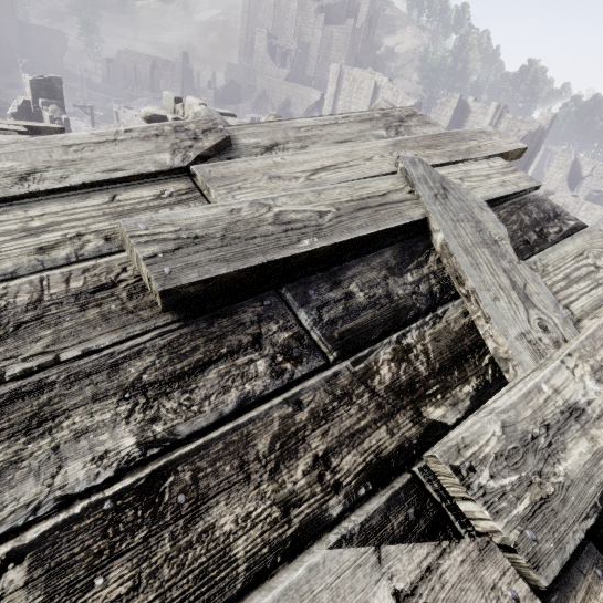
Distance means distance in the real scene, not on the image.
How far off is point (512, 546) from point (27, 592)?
1621 mm

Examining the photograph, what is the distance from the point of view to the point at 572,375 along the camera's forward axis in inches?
69.4

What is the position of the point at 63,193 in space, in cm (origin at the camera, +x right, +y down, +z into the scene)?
(-146, -66, 229)

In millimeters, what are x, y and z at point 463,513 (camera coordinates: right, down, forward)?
(680, 894, 1416)

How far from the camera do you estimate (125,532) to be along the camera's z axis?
1.22 meters

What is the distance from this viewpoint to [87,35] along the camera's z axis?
64.2 metres

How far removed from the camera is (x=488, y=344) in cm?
203

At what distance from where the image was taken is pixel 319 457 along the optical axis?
1.48 metres

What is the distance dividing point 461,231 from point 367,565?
2.16 metres

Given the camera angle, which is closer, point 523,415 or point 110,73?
point 523,415

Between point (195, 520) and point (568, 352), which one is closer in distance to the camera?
point (195, 520)

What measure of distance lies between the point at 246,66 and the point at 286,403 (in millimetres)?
73627

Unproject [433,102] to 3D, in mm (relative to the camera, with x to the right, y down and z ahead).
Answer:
(25256, -37795, 68452)

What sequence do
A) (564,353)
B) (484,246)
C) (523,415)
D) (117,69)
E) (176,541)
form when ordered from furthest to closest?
(117,69), (484,246), (564,353), (523,415), (176,541)

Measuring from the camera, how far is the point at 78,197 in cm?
228

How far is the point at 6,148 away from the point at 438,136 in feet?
12.3

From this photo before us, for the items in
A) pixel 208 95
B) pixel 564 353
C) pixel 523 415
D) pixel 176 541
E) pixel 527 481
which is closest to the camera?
pixel 176 541

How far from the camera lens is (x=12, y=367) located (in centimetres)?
154

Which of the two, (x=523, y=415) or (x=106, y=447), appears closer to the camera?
(x=106, y=447)

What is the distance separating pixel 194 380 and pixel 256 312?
1.61 feet

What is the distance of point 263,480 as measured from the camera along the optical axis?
4.56 feet

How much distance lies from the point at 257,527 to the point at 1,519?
2.79ft

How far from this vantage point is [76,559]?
1.16 metres
